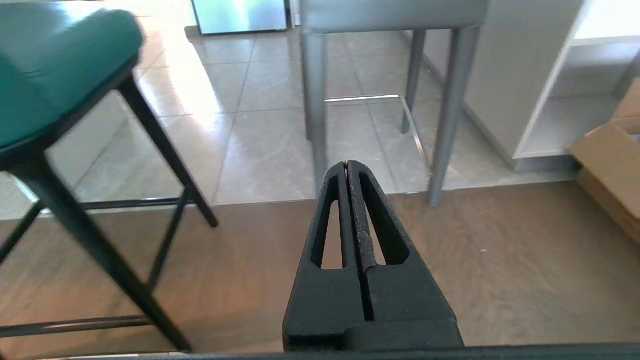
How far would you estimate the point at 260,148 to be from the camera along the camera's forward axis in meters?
1.297

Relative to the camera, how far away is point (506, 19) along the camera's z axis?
3.315 feet

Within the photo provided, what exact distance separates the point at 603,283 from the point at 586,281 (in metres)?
0.039

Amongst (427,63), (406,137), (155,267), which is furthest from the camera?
(427,63)

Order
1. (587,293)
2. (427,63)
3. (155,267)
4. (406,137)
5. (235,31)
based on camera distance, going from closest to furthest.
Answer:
(155,267)
(587,293)
(406,137)
(427,63)
(235,31)

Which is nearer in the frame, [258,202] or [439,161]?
[439,161]

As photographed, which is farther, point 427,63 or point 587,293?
point 427,63

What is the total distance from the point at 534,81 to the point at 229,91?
1.358 m

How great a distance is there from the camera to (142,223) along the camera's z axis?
3.323 feet

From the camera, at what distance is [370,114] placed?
1.479 meters

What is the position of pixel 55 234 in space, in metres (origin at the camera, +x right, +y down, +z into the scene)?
(-0.840, 0.165, 0.986)

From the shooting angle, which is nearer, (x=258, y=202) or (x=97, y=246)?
(x=97, y=246)

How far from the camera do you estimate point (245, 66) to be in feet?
6.277

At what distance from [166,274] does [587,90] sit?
164.8cm

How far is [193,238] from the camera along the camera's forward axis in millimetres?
963

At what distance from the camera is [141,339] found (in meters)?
0.745

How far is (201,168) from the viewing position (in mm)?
1211

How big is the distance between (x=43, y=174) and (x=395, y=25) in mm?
661

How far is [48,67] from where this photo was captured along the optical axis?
1.286 feet

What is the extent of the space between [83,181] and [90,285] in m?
0.494

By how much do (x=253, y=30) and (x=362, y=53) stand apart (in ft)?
2.909

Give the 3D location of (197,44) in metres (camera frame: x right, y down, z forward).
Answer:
(-0.888, -0.959, 2.224)

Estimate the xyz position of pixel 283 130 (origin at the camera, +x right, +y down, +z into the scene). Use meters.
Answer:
(-0.175, -0.223, 1.395)
